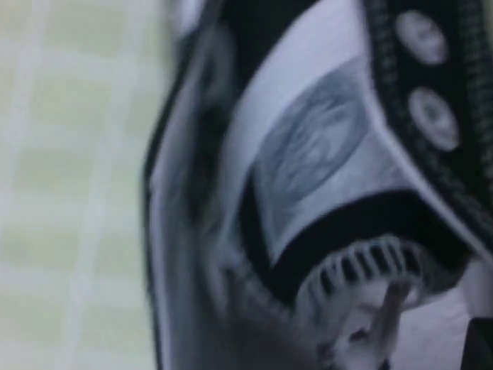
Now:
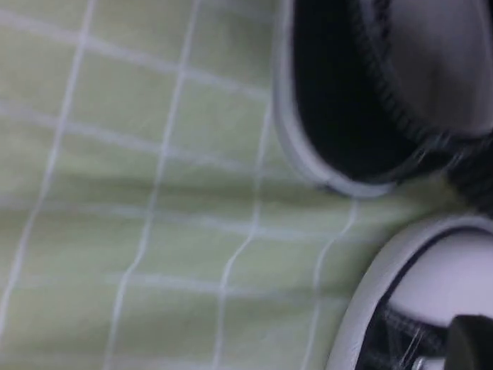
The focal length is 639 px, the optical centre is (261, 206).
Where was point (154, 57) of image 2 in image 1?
out of view
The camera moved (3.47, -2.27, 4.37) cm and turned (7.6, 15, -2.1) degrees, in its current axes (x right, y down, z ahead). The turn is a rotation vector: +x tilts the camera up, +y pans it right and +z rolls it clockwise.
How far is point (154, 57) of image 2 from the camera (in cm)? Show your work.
In image 1: out of view, so can't triangulate
Depth: about 32.0 cm
